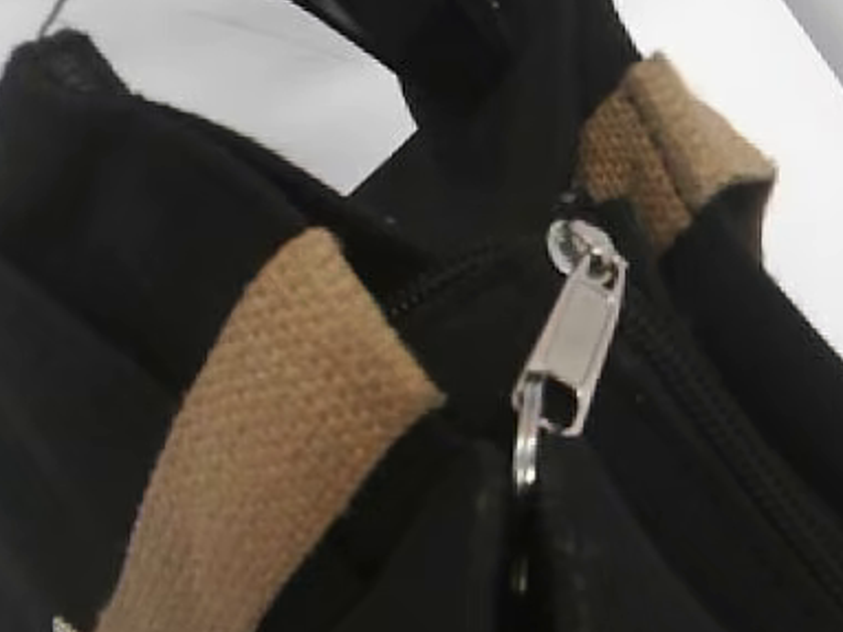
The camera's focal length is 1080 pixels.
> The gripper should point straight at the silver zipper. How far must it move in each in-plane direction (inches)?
right: 0.1 and up: 0.4
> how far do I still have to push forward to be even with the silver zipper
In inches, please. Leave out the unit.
0.5
